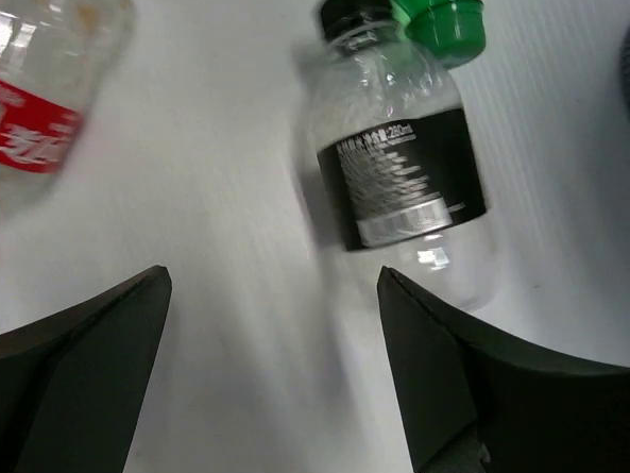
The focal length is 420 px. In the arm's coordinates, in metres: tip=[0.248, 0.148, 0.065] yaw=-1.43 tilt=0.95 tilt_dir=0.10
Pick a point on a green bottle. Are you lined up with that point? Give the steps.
Green bottle: at (444, 13)
Spot straight below the gripper: (271, 272)
Gap right in the picture: about 0.067 m
Gap up in the picture: about 0.106 m
Picture right, in the arm's axes = (cos(yaw), sin(yaw)) = (cos(-1.43), sin(-1.43)) = (0.140, -0.990)
Picture up, in the arm's axes = (-sin(yaw), cos(yaw)) = (0.990, 0.140)
Move = gap right * picture right + gap up * picture up = 0.067 * (0.140, -0.990) + 0.106 * (0.990, 0.140) = (0.114, -0.051) m
New position = tip + move = (0.248, 0.148) + (0.114, -0.051) = (0.362, 0.097) m
Distance to move = sqrt(0.114^2 + (-0.051)^2) = 0.125 m
Lined up (within 0.02 m)? 0.125 >= 0.02, so no
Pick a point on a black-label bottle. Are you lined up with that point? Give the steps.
Black-label bottle: at (402, 173)
Spot straight below the gripper: (271, 272)
Gap right in the picture: about 0.045 m
Gap up in the picture: about 0.037 m
Picture right, in the arm's axes = (cos(yaw), sin(yaw)) = (cos(-1.43), sin(-1.43)) = (0.140, -0.990)
Picture up, in the arm's axes = (-sin(yaw), cos(yaw)) = (0.990, 0.140)
Move = gap right * picture right + gap up * picture up = 0.045 * (0.140, -0.990) + 0.037 * (0.990, 0.140) = (0.043, -0.039) m
New position = tip + move = (0.248, 0.148) + (0.043, -0.039) = (0.291, 0.109) m
Distance to move = sqrt(0.043^2 + (-0.039)^2) = 0.058 m
Lined up (within 0.02 m)? 0.058 >= 0.02, so no
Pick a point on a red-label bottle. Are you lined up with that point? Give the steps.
Red-label bottle: at (14, 107)
Spot straight below the gripper: (271, 272)
Gap right in the picture: about -0.099 m
Gap up in the picture: about 0.064 m
Picture right, in the arm's axes = (cos(yaw), sin(yaw)) = (cos(-1.43), sin(-1.43)) = (0.140, -0.990)
Picture up, in the arm's axes = (-sin(yaw), cos(yaw)) = (0.990, 0.140)
Move = gap right * picture right + gap up * picture up = -0.099 * (0.140, -0.990) + 0.064 * (0.990, 0.140) = (0.049, 0.107) m
New position = tip + move = (0.248, 0.148) + (0.049, 0.107) = (0.297, 0.255) m
Distance to move = sqrt(0.049^2 + 0.107^2) = 0.118 m
Lined up (within 0.02 m)? 0.118 >= 0.02, so no
